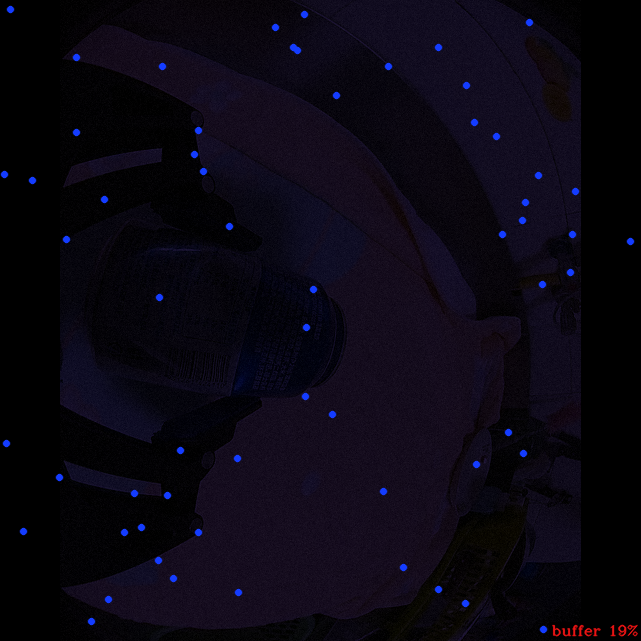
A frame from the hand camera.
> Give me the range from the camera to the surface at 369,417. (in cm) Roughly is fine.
21
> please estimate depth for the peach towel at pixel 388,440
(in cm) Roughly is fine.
22
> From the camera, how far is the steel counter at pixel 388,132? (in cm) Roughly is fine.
18
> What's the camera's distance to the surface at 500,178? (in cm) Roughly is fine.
19
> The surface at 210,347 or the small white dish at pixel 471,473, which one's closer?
surface at 210,347
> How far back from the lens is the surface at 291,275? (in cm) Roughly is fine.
11
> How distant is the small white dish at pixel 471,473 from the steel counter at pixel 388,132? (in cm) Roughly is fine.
58
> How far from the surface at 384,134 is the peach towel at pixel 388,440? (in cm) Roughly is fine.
30
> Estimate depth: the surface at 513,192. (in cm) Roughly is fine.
20
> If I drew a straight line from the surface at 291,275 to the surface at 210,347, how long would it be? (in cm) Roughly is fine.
5
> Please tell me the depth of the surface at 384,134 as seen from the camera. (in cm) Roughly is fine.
18
